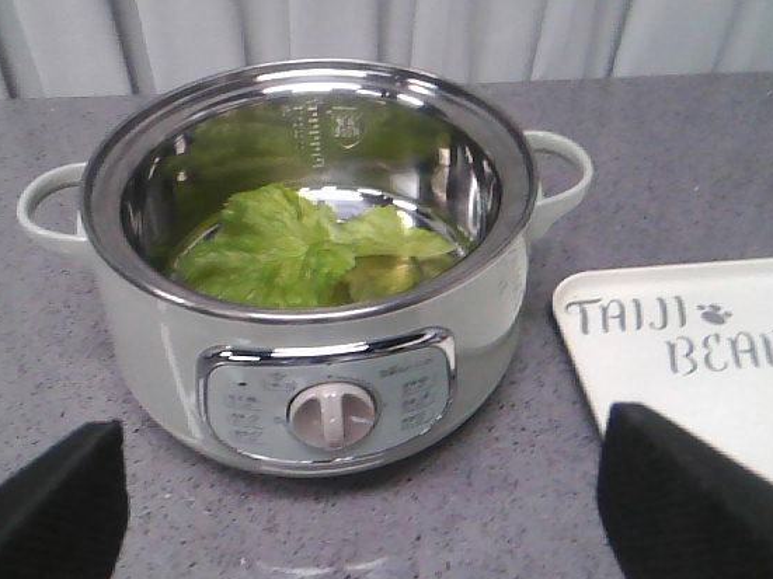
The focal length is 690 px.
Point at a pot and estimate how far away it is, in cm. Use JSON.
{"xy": [341, 389], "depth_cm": 29.8}
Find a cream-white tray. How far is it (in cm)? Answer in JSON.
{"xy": [713, 344], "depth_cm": 44.1}
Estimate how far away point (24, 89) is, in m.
0.712
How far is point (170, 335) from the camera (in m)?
0.305
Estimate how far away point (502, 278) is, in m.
0.327
